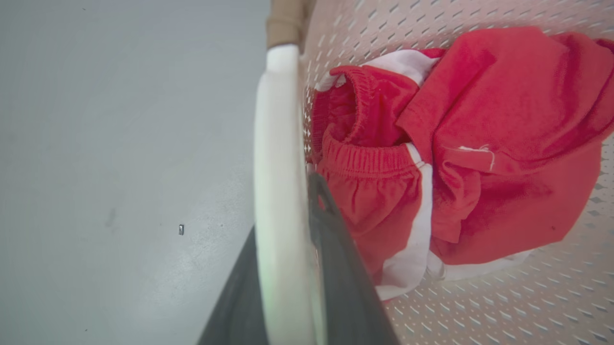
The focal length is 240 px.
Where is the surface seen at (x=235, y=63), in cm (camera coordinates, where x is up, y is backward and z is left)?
(13.0, -29.7, 8.9)

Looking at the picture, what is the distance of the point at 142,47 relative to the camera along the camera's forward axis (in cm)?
30.3

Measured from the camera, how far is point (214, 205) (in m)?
0.296

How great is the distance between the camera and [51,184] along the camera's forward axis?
311 millimetres

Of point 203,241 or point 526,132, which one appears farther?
point 203,241

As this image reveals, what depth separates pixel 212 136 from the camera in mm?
300

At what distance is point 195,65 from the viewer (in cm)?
30.0

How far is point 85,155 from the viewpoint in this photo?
31.4 centimetres

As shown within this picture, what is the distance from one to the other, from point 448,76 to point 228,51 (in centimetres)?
25.1

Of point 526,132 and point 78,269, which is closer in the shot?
point 526,132

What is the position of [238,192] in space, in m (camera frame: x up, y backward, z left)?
(-0.034, -0.291, 0.083)

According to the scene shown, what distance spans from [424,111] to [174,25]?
0.320m

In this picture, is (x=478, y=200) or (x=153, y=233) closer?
(x=478, y=200)

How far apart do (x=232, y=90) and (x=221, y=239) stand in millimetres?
190

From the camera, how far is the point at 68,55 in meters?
0.310

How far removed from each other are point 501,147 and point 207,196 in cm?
31.3

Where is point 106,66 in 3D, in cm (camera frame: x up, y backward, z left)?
(13.5, -30.8, 27.0)

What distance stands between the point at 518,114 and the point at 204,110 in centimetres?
33.4

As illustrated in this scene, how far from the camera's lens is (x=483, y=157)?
0.190 meters

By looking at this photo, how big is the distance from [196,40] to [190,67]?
36 mm

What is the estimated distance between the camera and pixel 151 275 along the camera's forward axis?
30.8 centimetres
